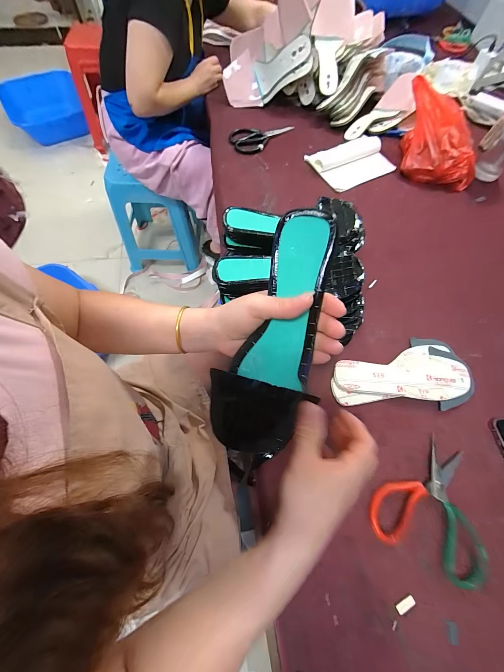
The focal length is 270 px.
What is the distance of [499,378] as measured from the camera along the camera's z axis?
19.77 inches

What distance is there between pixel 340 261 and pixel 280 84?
0.667m

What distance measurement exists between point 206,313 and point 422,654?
0.510 m

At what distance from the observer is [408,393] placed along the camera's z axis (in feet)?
1.517

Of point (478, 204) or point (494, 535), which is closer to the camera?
point (494, 535)

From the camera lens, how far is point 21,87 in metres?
1.804

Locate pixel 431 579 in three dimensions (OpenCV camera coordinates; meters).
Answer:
(0.250, 0.343, 0.363)

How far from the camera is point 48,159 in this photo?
179.4cm

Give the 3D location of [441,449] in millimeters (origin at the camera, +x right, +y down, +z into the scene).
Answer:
(304, 187, 431)

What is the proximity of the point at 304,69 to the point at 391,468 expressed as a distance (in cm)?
98.7

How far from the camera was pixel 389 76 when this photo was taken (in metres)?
0.867

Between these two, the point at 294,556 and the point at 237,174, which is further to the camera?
the point at 237,174

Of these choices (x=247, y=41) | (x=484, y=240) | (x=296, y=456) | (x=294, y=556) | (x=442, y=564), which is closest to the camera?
(x=294, y=556)

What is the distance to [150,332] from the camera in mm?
320

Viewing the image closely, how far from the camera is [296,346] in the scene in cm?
27.6

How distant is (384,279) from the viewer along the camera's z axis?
1.956 feet

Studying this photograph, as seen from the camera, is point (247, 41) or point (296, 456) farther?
point (247, 41)

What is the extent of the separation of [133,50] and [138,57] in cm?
1.7

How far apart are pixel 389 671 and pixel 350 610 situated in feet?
0.221

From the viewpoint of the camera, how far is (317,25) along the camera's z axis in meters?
0.793

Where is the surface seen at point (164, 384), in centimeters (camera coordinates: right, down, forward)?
(-17.7, 10.1, 52.0)

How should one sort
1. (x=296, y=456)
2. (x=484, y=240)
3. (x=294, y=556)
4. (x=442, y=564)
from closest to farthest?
(x=294, y=556), (x=296, y=456), (x=442, y=564), (x=484, y=240)

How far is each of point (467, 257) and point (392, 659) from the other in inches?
29.20
